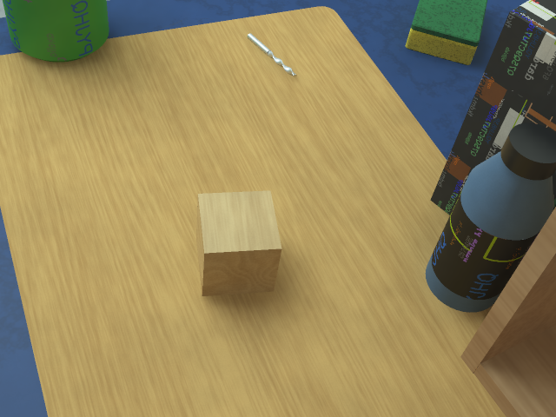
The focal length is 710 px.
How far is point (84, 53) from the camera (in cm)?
56.3
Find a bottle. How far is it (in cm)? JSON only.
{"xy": [494, 221], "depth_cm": 39.0}
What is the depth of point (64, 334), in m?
0.41
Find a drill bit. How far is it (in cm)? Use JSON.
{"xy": [270, 54], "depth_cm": 59.6}
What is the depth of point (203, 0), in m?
0.64
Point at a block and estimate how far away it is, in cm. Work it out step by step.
Pixel: (237, 242)
Edges: (235, 192), (242, 292)
Size in pixels = sqrt((242 - 235)^2 + (292 - 192)^2) = 100 px
True size: about 6.3 cm
Depth = focal length * true size / size in pixels = 710 * 6.3 / 100 = 44.7 cm
